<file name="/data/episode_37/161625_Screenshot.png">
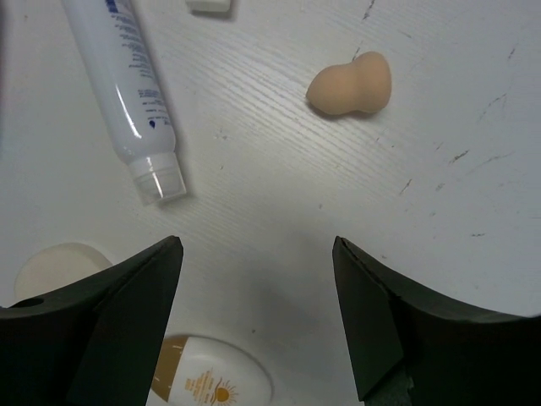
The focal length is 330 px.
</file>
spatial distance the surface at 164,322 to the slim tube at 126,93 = 16.1 cm
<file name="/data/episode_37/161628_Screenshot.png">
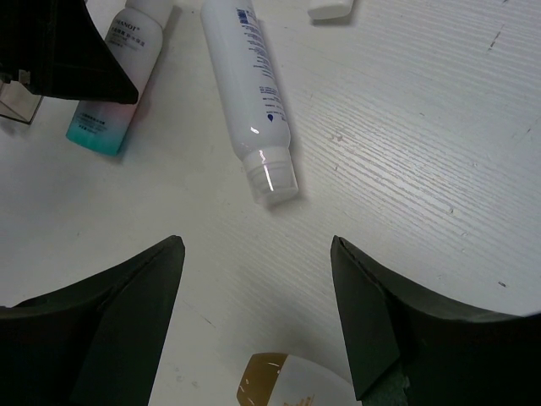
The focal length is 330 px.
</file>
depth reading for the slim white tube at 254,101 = 22.8 cm
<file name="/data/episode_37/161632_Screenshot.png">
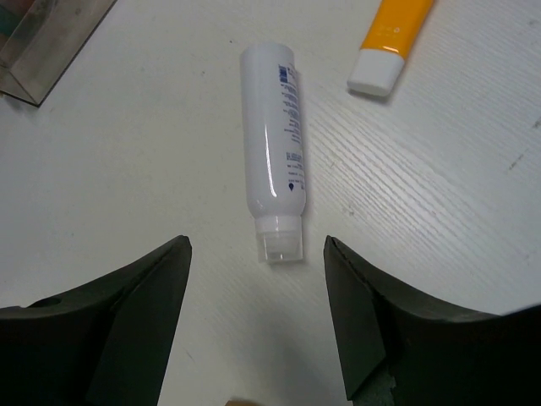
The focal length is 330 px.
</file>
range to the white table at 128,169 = 31.9 cm
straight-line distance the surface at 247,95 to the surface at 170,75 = 11.5 cm
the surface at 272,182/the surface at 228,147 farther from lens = The surface at 228,147
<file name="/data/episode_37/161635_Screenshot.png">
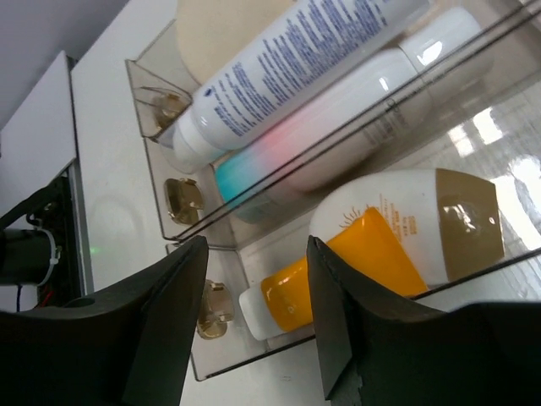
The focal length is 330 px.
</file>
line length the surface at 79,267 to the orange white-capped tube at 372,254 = 33.4 cm
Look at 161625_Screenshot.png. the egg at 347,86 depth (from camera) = 21.4 cm
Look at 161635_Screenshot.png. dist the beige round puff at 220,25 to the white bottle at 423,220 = 17.1 cm
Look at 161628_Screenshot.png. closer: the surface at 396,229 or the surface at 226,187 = The surface at 396,229
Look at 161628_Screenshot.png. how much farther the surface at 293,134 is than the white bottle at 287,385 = 4.0 cm
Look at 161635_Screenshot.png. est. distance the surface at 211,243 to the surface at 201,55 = 12.3 cm
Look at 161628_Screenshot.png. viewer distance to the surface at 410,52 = 23.1 cm
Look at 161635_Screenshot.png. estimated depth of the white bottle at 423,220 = 15.8 cm
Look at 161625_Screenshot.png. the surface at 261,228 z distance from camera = 25.9 cm
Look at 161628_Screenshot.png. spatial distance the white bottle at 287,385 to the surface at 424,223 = 14.0 cm
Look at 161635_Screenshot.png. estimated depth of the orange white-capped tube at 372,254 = 15.8 cm
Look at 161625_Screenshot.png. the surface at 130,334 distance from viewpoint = 9.8 cm
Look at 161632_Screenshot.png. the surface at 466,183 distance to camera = 22.9 cm
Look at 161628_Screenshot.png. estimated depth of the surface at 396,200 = 22.5 cm
